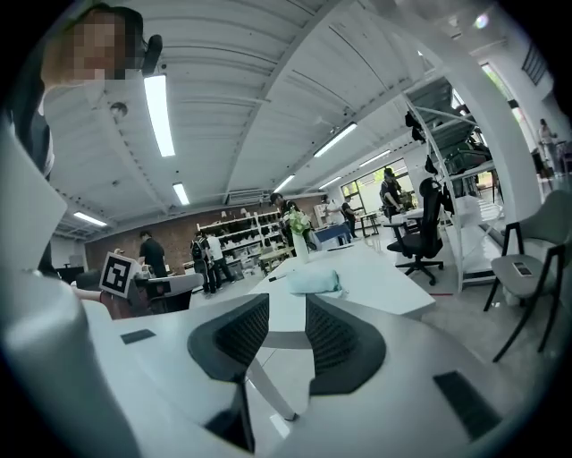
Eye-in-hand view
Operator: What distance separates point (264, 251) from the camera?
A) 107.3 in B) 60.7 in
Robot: A
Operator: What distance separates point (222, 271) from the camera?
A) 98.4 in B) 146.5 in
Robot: B
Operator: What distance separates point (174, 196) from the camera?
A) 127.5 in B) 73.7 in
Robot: A
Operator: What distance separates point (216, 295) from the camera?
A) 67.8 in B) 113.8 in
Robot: B
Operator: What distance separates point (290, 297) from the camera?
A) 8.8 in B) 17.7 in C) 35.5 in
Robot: B
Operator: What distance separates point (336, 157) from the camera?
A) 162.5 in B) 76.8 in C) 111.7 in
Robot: A
